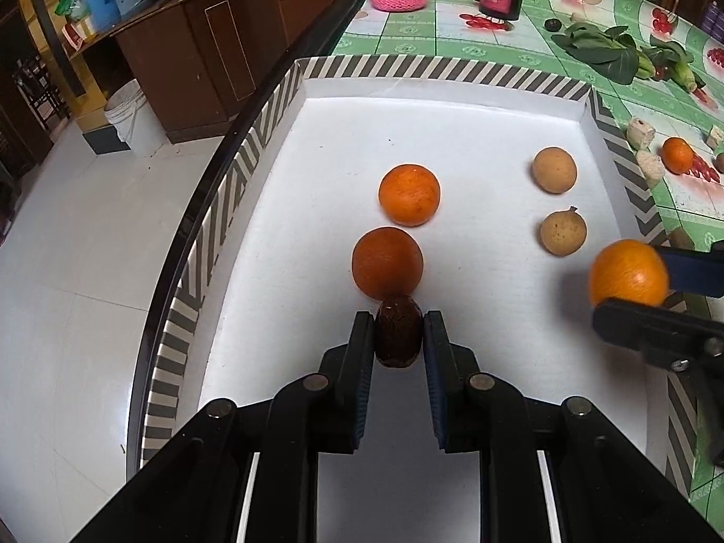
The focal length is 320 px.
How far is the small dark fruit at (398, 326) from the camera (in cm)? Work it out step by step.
Physical size: about 2.8 cm
Endpoints: (398, 297), (398, 368)
Size in the image = 368 - 297 = 71 px
Depth = focal length * physical size / size in the image = 320 * 2.8 / 71 = 12.6 cm
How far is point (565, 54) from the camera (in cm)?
28.8
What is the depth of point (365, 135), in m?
0.203
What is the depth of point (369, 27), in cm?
30.8
